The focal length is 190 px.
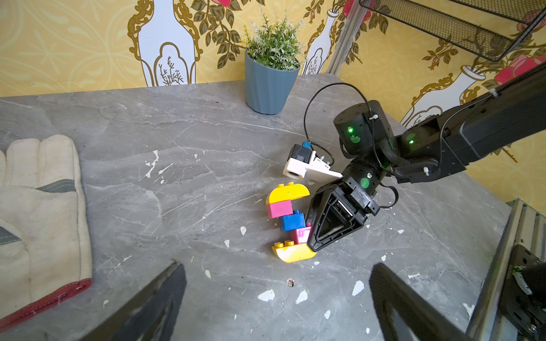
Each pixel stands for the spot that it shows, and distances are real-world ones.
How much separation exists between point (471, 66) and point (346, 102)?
1.137ft

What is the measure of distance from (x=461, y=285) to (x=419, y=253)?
73mm

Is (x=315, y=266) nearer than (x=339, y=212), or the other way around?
(x=339, y=212)

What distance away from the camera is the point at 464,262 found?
1.174 ft

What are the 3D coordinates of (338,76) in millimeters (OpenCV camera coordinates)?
(294, -386, 883)

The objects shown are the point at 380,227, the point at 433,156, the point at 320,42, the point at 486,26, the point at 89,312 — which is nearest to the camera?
the point at 89,312

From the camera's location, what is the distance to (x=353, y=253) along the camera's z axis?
31.6cm

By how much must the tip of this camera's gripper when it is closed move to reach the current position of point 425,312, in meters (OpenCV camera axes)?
(0.050, -0.005, -0.032)

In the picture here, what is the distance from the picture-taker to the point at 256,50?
439 millimetres

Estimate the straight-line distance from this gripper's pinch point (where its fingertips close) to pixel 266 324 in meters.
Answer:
0.188

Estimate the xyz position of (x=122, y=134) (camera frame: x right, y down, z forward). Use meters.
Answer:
(-0.290, -0.054, 0.361)

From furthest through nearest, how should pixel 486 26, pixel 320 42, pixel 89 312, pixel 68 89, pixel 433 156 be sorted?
pixel 320 42
pixel 486 26
pixel 68 89
pixel 433 156
pixel 89 312

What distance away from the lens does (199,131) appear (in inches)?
16.47

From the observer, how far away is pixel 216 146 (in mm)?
400

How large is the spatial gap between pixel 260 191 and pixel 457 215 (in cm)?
46.1

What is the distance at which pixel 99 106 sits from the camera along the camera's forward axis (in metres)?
0.393

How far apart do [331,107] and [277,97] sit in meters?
0.248

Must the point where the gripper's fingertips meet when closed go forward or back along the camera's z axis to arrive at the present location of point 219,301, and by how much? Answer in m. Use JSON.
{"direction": "forward", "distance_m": 0.139}

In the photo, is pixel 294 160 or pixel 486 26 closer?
pixel 294 160

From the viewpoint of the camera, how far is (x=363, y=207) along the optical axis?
0.261m

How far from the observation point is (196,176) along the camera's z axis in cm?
34.1

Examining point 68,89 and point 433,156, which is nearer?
point 433,156

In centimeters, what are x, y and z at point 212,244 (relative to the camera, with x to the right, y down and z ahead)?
(-8.9, 10.7, 27.4)

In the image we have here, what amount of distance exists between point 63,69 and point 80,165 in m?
0.232

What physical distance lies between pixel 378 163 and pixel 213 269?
0.912 feet

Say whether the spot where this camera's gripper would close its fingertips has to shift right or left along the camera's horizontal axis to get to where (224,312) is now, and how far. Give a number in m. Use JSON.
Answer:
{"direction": "left", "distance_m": 0.060}

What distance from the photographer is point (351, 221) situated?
10.48 inches
